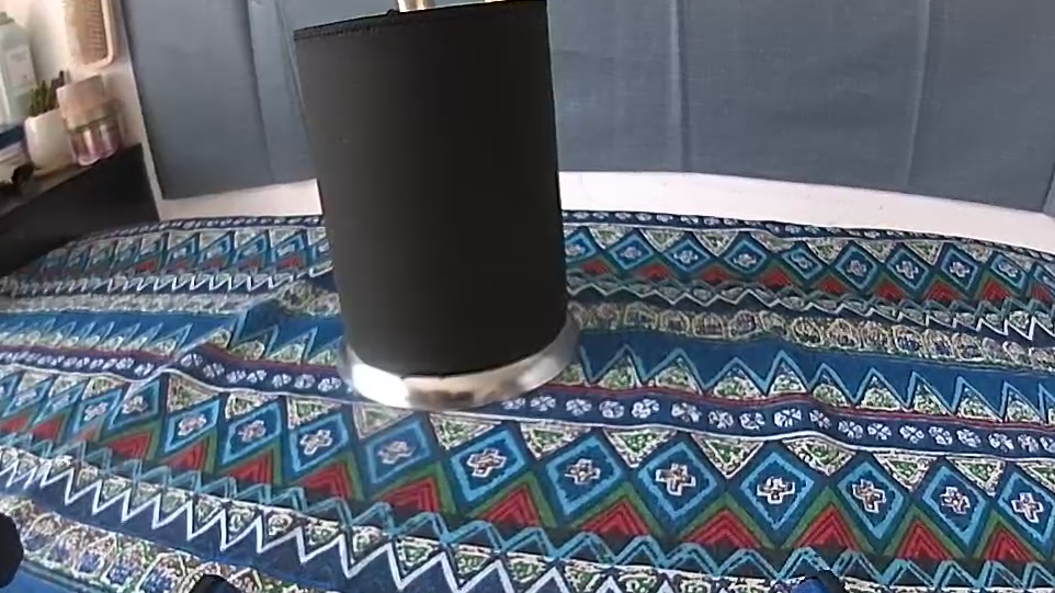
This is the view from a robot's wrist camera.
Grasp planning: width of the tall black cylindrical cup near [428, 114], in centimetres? Around 10.0 centimetres across.
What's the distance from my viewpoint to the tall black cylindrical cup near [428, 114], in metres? I'd say 0.233 metres.
